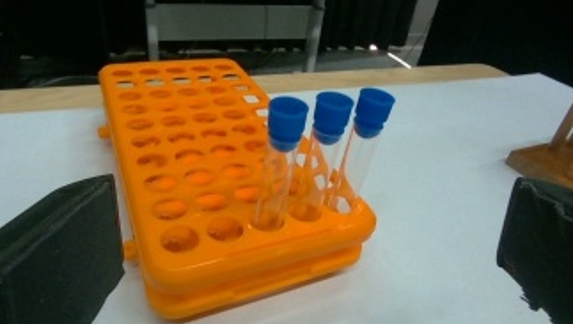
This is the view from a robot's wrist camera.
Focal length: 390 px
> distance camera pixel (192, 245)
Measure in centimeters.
~18.3cm
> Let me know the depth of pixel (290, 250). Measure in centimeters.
~19.1cm
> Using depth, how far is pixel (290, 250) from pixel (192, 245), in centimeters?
~4.8cm
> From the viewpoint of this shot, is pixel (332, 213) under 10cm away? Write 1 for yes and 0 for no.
0
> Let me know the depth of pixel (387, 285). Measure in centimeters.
~23.4cm
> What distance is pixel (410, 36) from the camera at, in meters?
~2.730m
